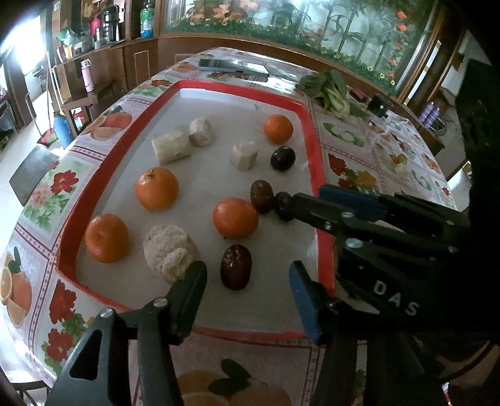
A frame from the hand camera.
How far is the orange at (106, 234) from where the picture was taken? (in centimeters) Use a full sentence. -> The z-distance from the camera to the orange at (106, 234) is 10.2 centimeters.
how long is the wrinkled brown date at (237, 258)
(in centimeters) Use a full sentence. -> The longest measurement of the wrinkled brown date at (237, 258) is around 3.1 centimeters.
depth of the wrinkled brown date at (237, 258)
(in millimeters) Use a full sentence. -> Along the camera's viewing axis, the wrinkled brown date at (237, 258) is 124 millimeters out.
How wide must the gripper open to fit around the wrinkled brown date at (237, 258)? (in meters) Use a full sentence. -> The true width of the wrinkled brown date at (237, 258) is 0.020 meters.
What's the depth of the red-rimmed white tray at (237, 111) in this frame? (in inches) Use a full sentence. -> In camera coordinates, the red-rimmed white tray at (237, 111) has a depth of 9.6 inches.
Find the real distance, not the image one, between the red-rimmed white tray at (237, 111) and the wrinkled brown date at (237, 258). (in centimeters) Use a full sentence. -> In the real scene, the red-rimmed white tray at (237, 111) and the wrinkled brown date at (237, 258) are separated by 21.2 centimeters, point to point.
